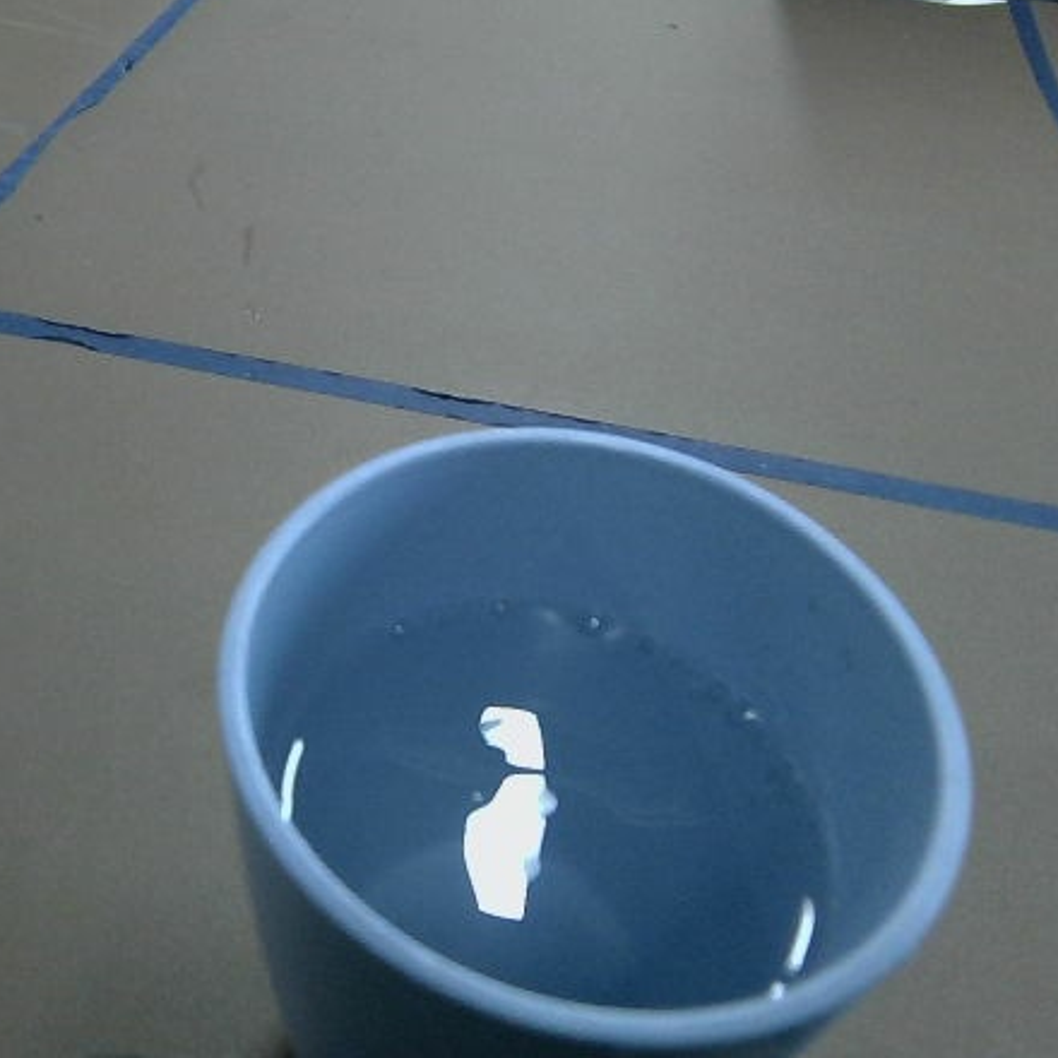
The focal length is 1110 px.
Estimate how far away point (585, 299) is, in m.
0.361
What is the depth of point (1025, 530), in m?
0.296
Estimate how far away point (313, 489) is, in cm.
28.9
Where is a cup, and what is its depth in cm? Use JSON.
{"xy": [595, 751], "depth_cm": 17.8}
